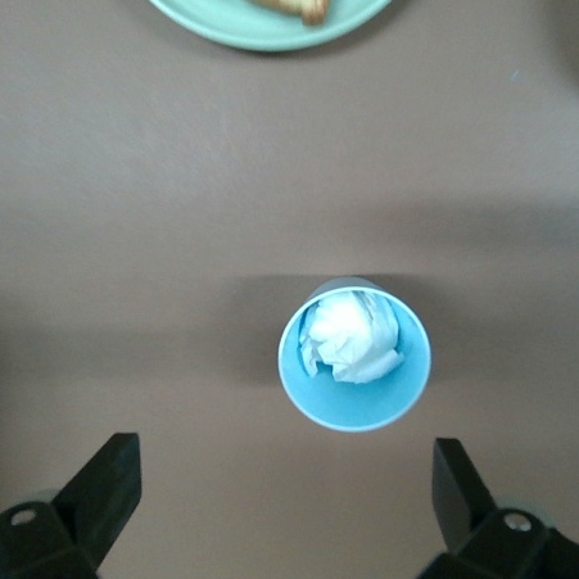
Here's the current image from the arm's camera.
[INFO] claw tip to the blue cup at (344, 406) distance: 4.6 in
